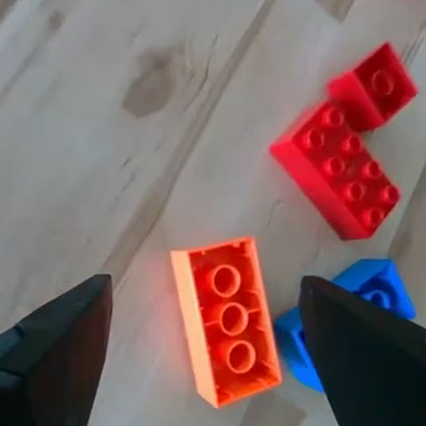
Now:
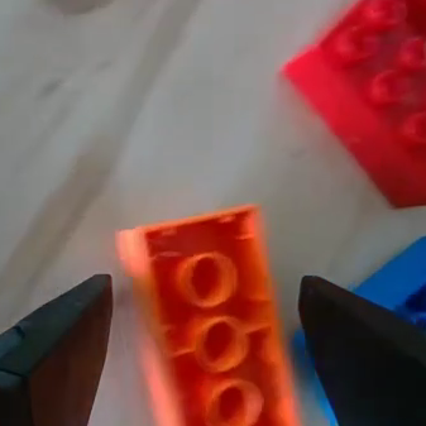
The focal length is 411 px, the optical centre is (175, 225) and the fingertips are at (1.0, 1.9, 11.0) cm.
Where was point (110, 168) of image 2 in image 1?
[162, 211]
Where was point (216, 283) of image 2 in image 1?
[230, 283]
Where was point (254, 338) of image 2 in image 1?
[252, 316]
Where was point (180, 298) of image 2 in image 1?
[208, 292]
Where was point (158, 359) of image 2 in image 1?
[195, 327]
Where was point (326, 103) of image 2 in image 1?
[297, 172]
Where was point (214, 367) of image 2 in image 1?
[229, 332]
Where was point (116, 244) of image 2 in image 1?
[170, 259]
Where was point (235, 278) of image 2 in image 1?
[240, 280]
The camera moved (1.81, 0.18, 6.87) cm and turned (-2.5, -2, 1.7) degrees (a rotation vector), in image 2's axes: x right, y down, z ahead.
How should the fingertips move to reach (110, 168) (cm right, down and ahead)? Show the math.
In image 1: (162, 211)
Lens distortion: small
With the camera's turn undone = (162, 211) rotated by (2.5, 2, -1.7) degrees = (176, 193)
Shift in x = 176 - 110 = 66 px
Pixels from centre = 176 - 175 = 1 px
Depth = (focal length * move right - pixels from centre * move ahead) / shift = (411 * 1.81 - 1 * 6.87) / 66 = (743.91 - 6.87) / 66 = 737.04 / 66 = 11.2 cm
Right of the camera = (x - centre x) * depth / focal length = (110 - 175) * 11.2 / 411 = -1.8 cm
Down from the camera = (y - centre y) * depth / focal length = (168 - 225) * 11.2 / 411 = -1.6 cm
From the fingertips = (right, down, depth) - fingertips = (-1.8, -1.6, 11.2) - (1.0, 1.9, 11.0) = (-2.8, -3.5, 0.2) cm
Between the fingers? no
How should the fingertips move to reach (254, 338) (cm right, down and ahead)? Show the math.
In image 1: (252, 316)
Lens distortion: small
With the camera's turn undone = (252, 316) rotated by (2.5, 2, -1.7) degrees = (269, 295)
Shift in y = 295 - 338 = -43 px
Pixels from centre = 295 - 225 = 70 px
Depth = (focal length * move down - pixels from centre * move ahead) / shift = (411 * 0.18 - 70 * 6.87) / (-43) = (73.98 - 480.9) / (-43) = -406.92 / (-43) = 9.5 cm
Right of the camera = (x - centre x) * depth / focal length = (254 - 175) * 9.5 / 411 = 1.8 cm
Down from the camera = (y - centre y) * depth / focal length = (338 - 225) * 9.5 / 411 = 2.6 cm
From the fingertips = (right, down, depth) - fingertips = (1.8, 2.6, 9.5) - (1.0, 1.9, 11.0) = (0.8, 0.7, -1.5) cm
Between the fingers? yes
